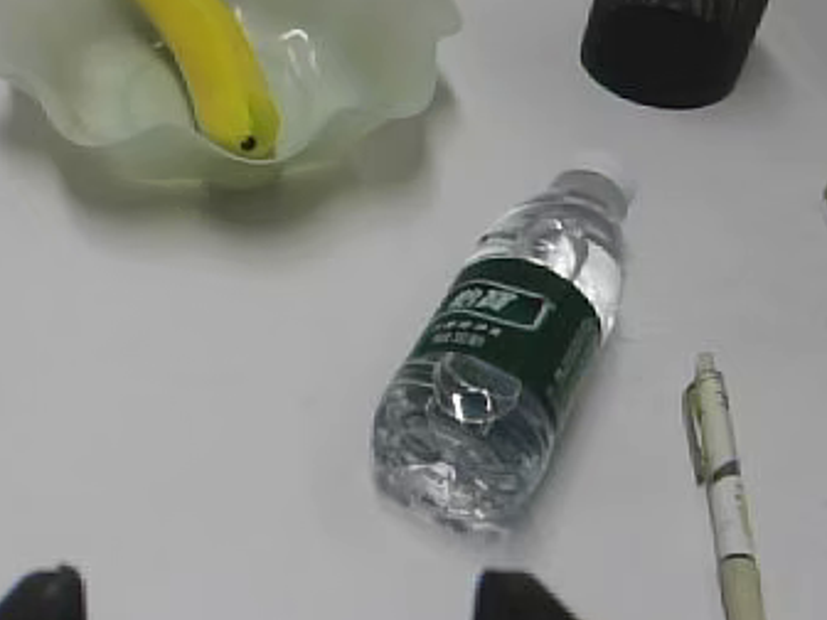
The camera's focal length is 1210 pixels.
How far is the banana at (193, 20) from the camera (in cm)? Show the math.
Actual span ≈ 3.6 cm
Edge pixels: (158, 42), (225, 1)
Span in pixels = √((225 − 158)² + (42 − 1)²) = 79 px
Distance from the camera = focal length × actual span ÷ span in pixels = 1210 × 3.6 ÷ 79 = 55.1 cm
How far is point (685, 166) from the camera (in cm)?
55.4
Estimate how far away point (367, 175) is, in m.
0.540
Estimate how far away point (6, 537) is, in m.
0.403
